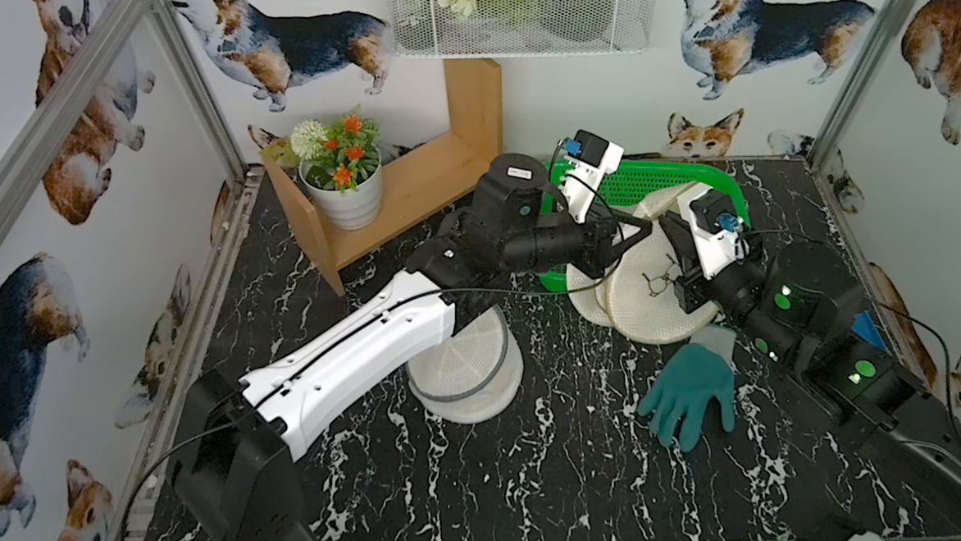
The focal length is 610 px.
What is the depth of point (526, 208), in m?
0.58
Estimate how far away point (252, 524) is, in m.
0.44
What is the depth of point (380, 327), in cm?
51.1
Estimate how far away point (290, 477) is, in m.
0.44
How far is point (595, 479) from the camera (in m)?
0.85
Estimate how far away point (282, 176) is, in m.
0.93
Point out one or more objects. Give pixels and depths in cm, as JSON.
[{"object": "white plant pot", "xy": [357, 208], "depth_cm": 99.1}, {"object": "teal rubber glove", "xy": [699, 372], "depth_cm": 95.2}, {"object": "artificial flower plant in pot", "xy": [339, 162], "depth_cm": 94.2}, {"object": "wooden shelf stand", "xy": [475, 111], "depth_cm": 106.0}]
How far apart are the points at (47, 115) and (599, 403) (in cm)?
81.5
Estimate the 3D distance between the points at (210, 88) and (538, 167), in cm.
79.8
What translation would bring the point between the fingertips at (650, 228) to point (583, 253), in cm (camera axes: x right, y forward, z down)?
-8.4, -5.6, 2.5
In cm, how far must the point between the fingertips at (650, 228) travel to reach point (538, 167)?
18.6
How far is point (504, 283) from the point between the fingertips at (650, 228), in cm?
20.7
